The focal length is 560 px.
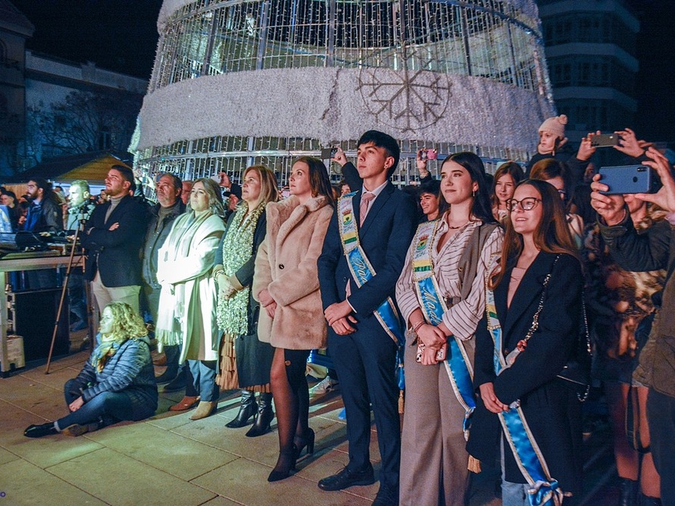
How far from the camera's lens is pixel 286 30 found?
9061 mm

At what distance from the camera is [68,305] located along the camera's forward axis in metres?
7.43

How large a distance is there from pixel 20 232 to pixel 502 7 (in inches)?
330

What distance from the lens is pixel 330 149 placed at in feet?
17.3

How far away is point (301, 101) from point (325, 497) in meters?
6.52

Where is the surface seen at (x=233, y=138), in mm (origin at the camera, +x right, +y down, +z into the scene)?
(-1754, -1926, 9442)

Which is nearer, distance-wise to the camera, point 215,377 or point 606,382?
point 606,382

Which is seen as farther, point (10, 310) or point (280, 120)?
point (280, 120)

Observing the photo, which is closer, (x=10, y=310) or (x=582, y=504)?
(x=582, y=504)

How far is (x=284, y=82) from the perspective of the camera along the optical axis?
889 cm

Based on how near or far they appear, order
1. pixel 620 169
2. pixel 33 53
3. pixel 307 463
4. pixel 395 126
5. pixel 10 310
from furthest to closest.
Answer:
pixel 33 53 > pixel 395 126 > pixel 10 310 > pixel 307 463 > pixel 620 169

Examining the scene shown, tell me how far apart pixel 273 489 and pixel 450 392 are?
150 cm

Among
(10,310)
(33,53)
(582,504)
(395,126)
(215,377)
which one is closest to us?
(582,504)

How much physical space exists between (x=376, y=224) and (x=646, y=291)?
1.67m

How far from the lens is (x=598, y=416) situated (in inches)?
196

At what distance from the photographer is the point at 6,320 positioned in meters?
6.52

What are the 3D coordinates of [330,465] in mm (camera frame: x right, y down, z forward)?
(-51, 1587, 4176)

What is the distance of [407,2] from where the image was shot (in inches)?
347

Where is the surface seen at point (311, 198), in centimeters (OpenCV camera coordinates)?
(-19, -41, 421)

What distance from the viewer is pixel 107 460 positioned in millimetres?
4235

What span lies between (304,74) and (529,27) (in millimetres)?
4498

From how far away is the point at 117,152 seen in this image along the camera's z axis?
2392 cm

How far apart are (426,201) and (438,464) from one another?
2522 mm
